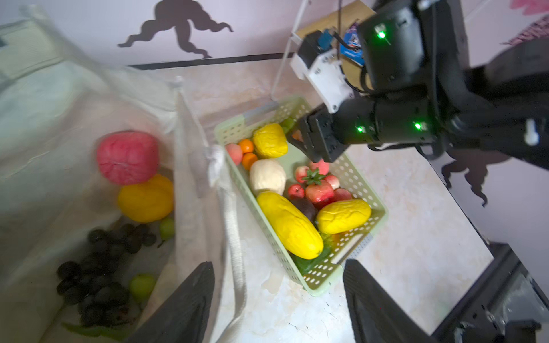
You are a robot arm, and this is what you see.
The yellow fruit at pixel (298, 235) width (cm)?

4.8 cm

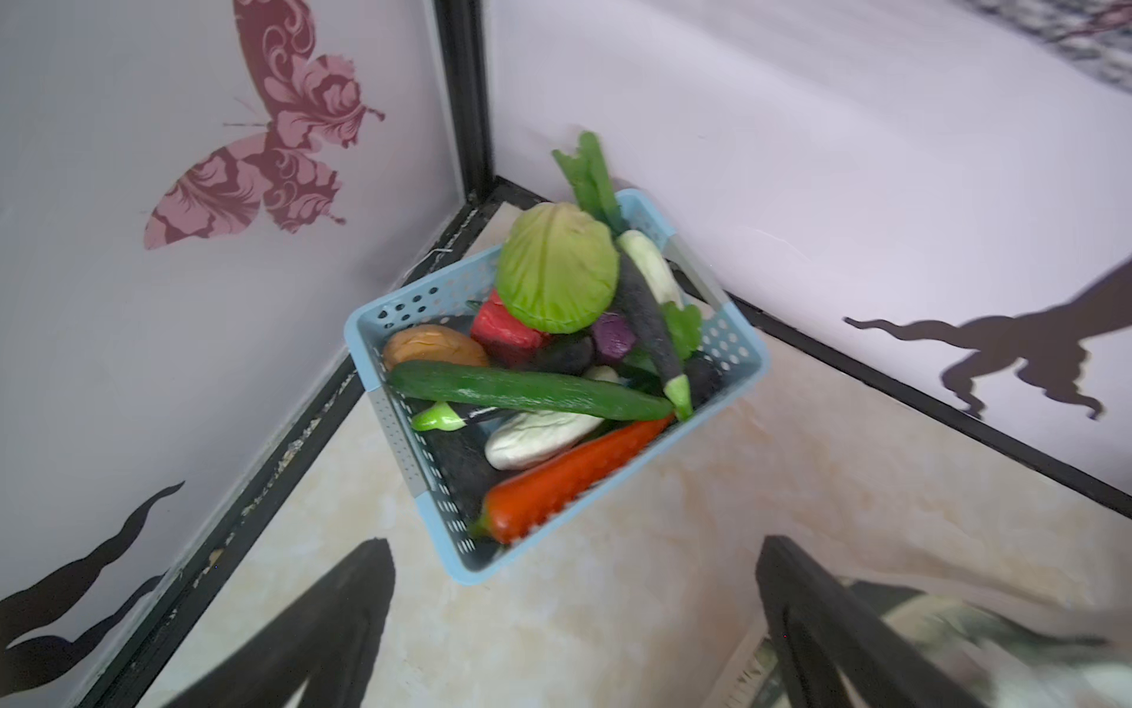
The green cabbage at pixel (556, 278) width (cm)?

9.4 cm

